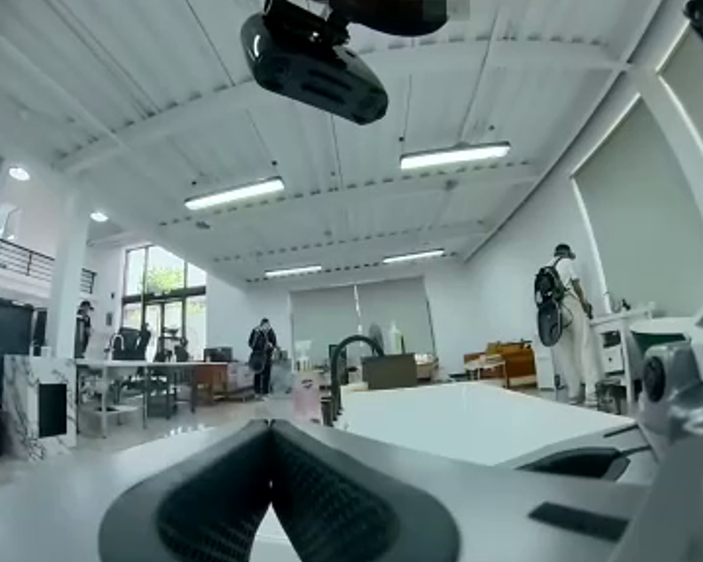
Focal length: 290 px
Identify the one closer to the camera: point (416,187) or point (235,310). -> point (416,187)
am i right that point (374,61) is further from camera than point (118,341) -> No
Is point (175,132) farther from the camera than point (322,339), or is it the other way around? -> point (322,339)
What's the camera's distance to point (455,216) in m? Digits only. -> 5.25
